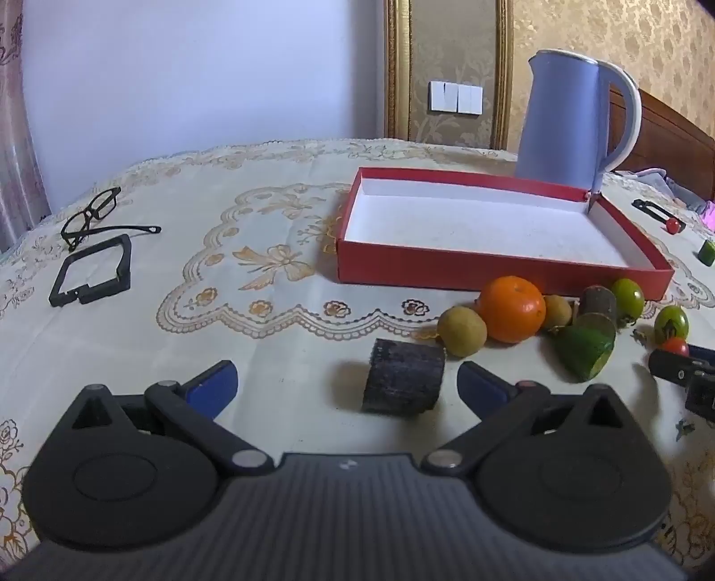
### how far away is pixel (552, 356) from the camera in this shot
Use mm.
172 mm or so.

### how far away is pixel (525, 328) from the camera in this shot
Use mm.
171 mm or so.

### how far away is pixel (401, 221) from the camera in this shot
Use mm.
319 mm or so.

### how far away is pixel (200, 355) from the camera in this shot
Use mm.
180 mm or so.

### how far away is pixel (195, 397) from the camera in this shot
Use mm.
97 mm or so.

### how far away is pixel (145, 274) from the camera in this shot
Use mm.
255 mm or so.

